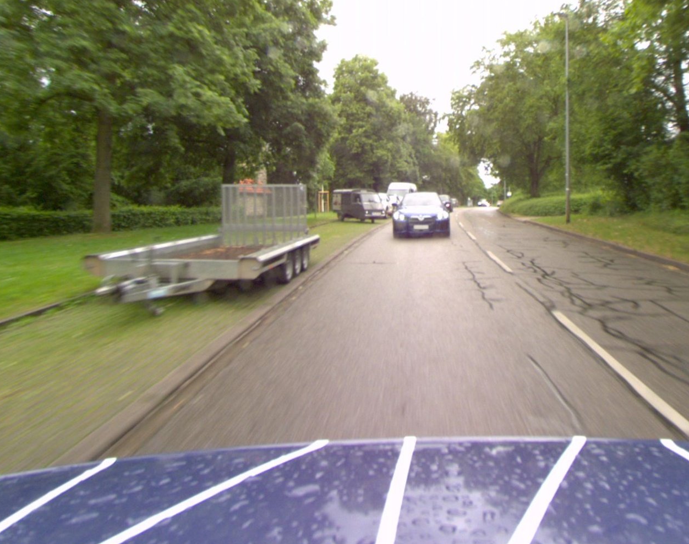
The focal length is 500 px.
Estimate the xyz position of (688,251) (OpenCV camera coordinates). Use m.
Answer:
(7.41, -0.38, 9.93)

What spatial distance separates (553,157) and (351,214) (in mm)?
18330

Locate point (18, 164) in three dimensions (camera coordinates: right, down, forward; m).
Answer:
(-13.59, -4.74, 22.96)

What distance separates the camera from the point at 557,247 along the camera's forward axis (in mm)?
13560

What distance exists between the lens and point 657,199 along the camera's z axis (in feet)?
50.4

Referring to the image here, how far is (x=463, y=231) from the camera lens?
1805 centimetres

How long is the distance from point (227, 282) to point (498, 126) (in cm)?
2817

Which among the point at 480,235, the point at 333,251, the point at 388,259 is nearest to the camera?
the point at 388,259

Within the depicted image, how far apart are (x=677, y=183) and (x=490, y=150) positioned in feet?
61.9

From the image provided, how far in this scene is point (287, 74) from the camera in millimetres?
18638

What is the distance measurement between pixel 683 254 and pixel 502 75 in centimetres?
2819

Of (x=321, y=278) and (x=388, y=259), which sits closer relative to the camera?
(x=321, y=278)

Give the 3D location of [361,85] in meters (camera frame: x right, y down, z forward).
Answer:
(1.83, -18.26, 47.20)

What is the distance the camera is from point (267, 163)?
86.8 ft

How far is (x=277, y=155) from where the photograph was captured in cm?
2529

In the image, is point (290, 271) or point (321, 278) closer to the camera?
point (290, 271)

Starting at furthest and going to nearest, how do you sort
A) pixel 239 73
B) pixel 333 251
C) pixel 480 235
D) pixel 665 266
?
pixel 480 235
pixel 239 73
pixel 333 251
pixel 665 266

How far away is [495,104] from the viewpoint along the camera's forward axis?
30955mm

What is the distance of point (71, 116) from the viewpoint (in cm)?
1700

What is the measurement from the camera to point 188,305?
6823mm

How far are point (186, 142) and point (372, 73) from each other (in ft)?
94.8

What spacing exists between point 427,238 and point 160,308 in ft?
36.8
